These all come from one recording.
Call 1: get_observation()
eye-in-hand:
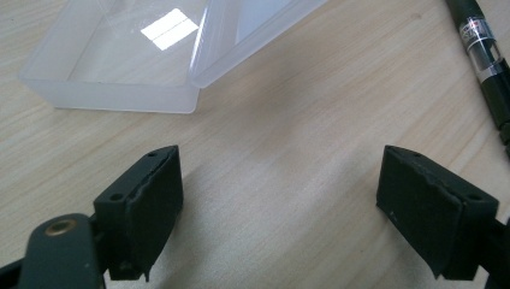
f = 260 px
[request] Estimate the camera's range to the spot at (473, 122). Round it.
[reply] 5 inches.
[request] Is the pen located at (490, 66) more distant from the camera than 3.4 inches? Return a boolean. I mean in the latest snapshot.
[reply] True
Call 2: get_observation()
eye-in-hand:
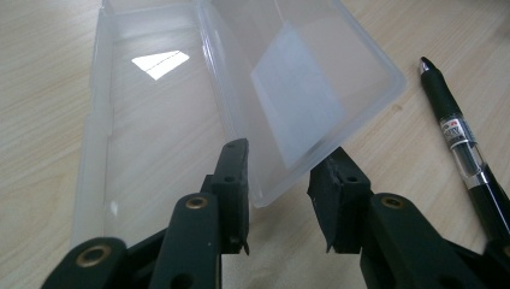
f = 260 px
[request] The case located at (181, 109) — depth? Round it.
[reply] 6 inches.
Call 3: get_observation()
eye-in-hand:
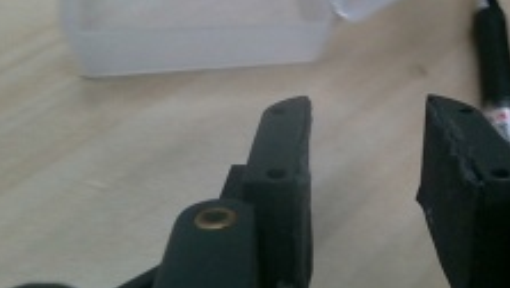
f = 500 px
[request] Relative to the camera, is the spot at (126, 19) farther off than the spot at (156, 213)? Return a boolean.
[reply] True
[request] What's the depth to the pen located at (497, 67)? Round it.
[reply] 6 inches.
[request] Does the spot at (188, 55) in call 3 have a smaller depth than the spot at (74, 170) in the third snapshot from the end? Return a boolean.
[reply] False
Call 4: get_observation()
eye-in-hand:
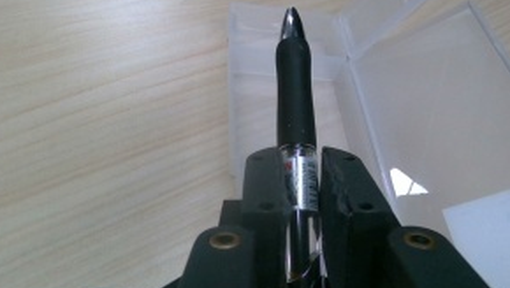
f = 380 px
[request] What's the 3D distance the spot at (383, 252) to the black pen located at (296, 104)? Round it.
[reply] 2 inches.
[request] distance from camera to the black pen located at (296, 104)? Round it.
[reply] 4 inches.
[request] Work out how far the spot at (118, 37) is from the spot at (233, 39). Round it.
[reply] 3 inches.
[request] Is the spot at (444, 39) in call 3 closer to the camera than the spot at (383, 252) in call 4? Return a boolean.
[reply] False
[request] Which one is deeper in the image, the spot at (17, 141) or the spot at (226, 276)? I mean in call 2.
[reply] The spot at (17, 141).
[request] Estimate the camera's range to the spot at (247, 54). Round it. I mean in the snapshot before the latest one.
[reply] 6 inches.
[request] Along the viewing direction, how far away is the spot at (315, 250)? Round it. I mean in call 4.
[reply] 3 inches.
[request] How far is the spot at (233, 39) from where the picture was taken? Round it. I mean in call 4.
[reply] 9 inches.
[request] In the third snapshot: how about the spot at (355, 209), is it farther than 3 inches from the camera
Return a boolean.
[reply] True
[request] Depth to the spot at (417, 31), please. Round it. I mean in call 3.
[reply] 7 inches.
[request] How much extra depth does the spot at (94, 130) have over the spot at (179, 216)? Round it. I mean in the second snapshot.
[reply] 4 inches.
